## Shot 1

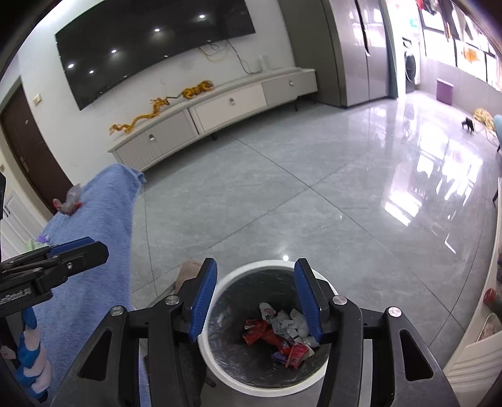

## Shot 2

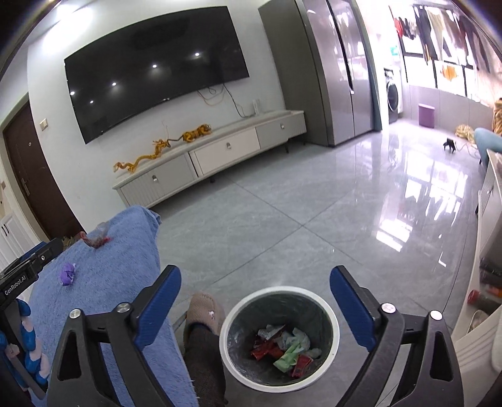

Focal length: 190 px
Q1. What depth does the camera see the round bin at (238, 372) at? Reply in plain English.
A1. From where the picture was taken, the round bin at (238, 372) is about 0.273 metres away.

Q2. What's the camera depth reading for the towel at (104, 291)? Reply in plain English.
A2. The towel at (104, 291) sits 0.241 metres from the camera.

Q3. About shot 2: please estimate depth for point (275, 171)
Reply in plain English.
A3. Relative to the camera, point (275, 171) sits at a depth of 1.510 metres.

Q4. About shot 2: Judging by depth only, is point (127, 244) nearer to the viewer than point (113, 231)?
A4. yes

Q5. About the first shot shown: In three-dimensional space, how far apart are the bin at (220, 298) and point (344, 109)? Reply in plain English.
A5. The bin at (220, 298) and point (344, 109) sit about 1.741 metres from each other.

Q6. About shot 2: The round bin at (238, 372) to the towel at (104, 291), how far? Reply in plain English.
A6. In the real scene, the round bin at (238, 372) and the towel at (104, 291) are separated by 0.289 metres, point to point.

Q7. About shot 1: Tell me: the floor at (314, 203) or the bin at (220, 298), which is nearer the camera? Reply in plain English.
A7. Of the floor at (314, 203) and the bin at (220, 298), the one in front from the camera's view is the bin.

